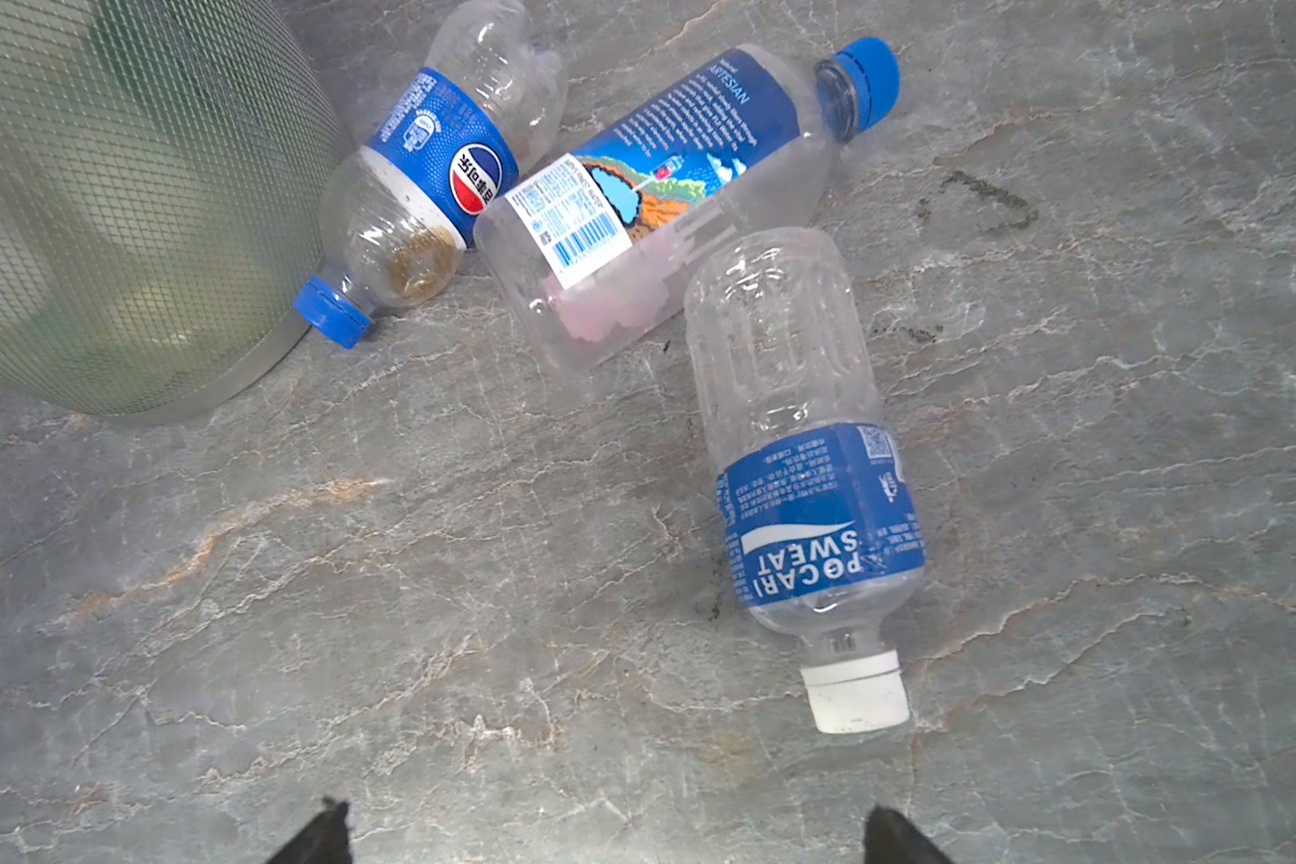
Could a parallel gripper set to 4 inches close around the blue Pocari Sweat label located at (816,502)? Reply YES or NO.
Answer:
YES
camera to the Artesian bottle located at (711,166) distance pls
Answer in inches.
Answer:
Approximately 8.4 inches
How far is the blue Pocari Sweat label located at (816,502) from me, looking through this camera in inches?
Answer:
Approximately 7.3 inches
